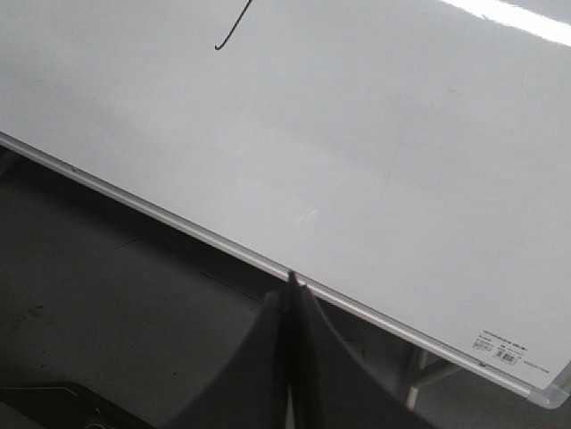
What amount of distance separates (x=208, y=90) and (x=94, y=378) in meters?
0.917

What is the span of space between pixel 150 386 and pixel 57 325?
0.296m

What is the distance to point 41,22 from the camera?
0.490 metres

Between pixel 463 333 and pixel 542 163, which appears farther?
pixel 463 333

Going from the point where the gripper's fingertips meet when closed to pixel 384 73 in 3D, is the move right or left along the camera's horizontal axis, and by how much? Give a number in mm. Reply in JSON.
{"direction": "right", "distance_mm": 88}

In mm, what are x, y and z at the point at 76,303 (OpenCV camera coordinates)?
(-553, 265, 1187)

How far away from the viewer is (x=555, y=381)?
45.0 cm

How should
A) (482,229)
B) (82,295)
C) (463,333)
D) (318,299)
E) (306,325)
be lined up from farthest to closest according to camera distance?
1. (82,295)
2. (318,299)
3. (463,333)
4. (482,229)
5. (306,325)

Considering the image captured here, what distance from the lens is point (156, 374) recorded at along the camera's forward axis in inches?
43.83

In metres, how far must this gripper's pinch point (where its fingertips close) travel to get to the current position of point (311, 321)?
0.024

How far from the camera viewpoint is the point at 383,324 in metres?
0.491

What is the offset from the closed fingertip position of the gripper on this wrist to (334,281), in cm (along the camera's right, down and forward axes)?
(5.5, 5.5, 37.9)

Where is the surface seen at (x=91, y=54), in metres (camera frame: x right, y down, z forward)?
(-0.210, -0.165, 0.487)

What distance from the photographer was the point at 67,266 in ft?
4.065

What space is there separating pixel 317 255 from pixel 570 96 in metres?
0.275

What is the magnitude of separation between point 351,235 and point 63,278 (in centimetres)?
102.6

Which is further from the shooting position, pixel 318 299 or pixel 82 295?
pixel 82 295

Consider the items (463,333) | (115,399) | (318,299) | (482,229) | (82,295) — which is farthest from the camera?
(82,295)

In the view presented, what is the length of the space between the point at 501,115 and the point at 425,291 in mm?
191

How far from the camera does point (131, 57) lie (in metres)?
0.474

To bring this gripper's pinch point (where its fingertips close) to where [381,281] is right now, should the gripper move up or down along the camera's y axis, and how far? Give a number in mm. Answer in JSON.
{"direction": "down", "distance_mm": 52}

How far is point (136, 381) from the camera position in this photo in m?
1.099

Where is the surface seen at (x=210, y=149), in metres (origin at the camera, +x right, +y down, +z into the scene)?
(-0.080, -0.060, 0.486)

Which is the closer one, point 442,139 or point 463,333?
point 442,139

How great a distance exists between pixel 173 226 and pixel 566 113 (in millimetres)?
417

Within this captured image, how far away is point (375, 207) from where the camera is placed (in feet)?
1.467

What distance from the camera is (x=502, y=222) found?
41.0 cm
